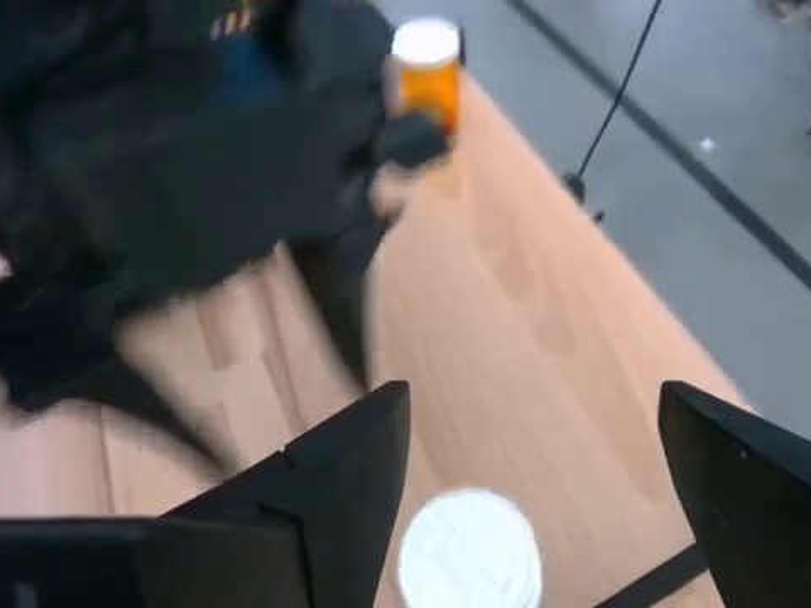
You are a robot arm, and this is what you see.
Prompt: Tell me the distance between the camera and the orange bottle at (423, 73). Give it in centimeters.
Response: 37.4

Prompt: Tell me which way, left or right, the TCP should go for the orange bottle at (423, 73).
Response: left

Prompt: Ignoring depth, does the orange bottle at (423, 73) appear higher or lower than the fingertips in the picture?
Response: higher

